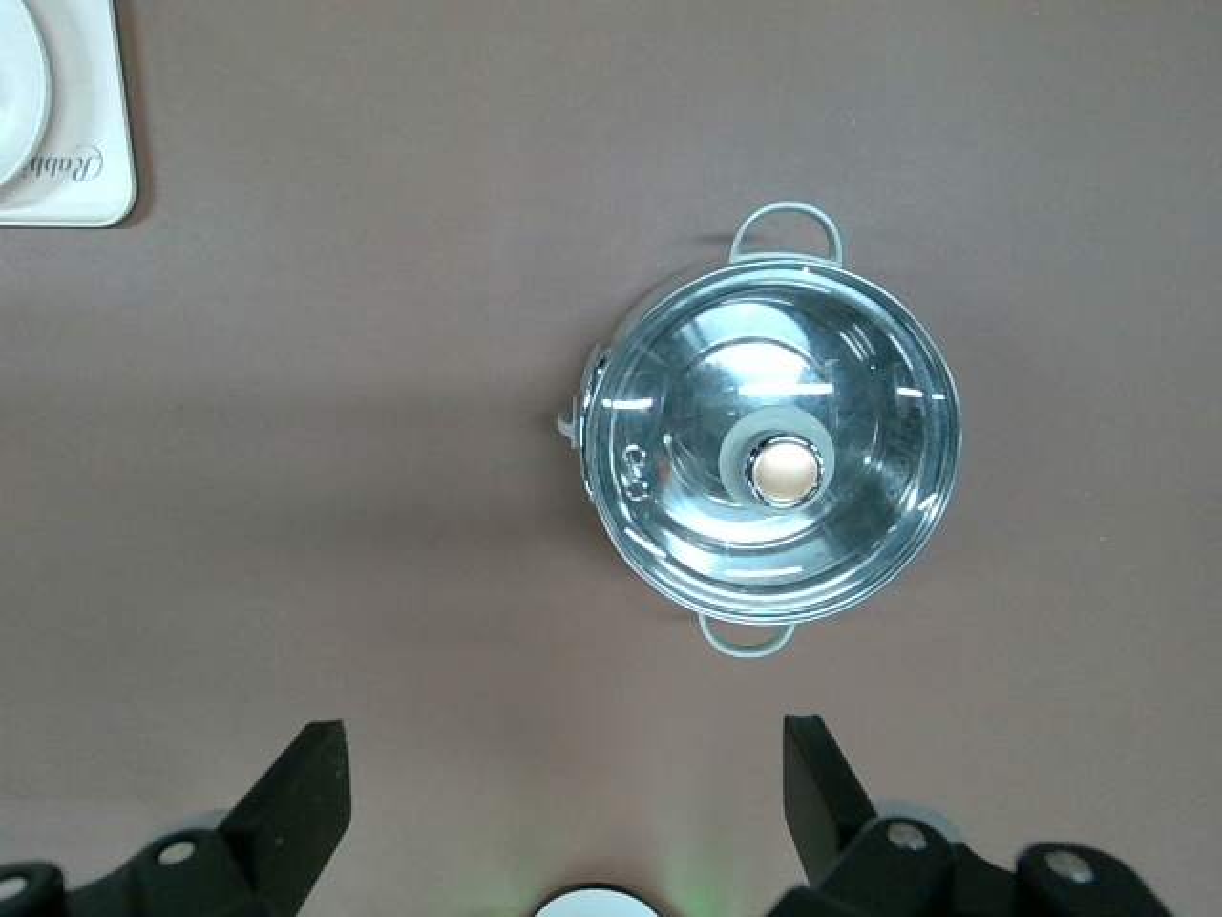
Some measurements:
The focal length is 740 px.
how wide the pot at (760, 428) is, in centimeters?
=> 24.3 cm
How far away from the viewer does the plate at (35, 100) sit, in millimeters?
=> 570 mm
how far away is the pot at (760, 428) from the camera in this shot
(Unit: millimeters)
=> 441 mm
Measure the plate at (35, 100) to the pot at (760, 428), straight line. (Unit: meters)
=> 0.611 m
